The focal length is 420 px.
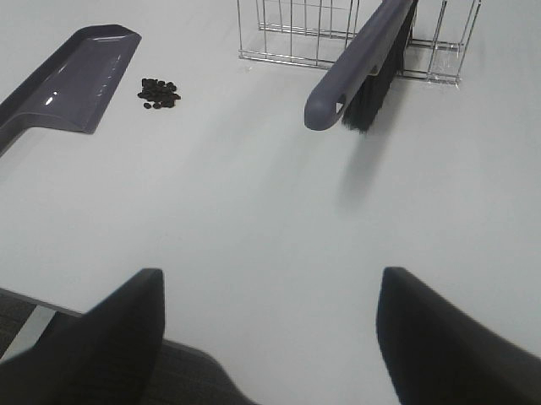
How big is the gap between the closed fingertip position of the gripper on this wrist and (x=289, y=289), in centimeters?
25.6

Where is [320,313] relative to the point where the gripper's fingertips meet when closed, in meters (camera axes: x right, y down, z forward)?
(0.042, 0.074, 0.234)

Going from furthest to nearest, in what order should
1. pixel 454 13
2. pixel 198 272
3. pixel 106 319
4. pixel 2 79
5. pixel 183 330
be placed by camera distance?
pixel 454 13 > pixel 2 79 > pixel 198 272 > pixel 183 330 > pixel 106 319

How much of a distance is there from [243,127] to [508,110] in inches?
12.28

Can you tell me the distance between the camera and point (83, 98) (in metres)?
0.548

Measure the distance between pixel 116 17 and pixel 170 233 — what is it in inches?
17.28

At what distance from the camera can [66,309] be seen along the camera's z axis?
1.212 ft

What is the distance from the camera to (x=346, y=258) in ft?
1.264

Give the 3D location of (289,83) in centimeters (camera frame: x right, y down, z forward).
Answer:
(2.5, -13.7, 55.6)

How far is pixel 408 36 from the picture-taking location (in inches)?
21.63

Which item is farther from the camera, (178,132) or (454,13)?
(454,13)

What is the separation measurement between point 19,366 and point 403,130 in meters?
0.473

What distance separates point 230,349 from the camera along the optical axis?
0.339m

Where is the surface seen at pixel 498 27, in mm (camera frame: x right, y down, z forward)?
(327, -231, 614)

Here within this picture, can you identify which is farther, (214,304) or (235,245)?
(235,245)

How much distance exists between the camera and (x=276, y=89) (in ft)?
1.803

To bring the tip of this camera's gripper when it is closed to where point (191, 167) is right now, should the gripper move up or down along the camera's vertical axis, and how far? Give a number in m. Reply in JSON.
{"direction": "up", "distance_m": 0.054}

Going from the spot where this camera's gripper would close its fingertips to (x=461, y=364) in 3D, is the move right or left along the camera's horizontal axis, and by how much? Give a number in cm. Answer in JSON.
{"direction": "right", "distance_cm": 3.5}

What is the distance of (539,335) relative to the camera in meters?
0.334

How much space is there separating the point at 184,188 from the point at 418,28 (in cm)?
42.2

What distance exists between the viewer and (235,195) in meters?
0.439

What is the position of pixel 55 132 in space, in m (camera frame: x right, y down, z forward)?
(-0.259, -0.068, 0.514)

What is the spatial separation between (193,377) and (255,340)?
0.178 feet

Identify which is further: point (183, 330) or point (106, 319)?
point (183, 330)

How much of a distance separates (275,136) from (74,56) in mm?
332

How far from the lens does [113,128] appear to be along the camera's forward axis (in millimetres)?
513

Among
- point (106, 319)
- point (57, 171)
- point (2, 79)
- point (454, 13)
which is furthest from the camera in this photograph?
point (454, 13)
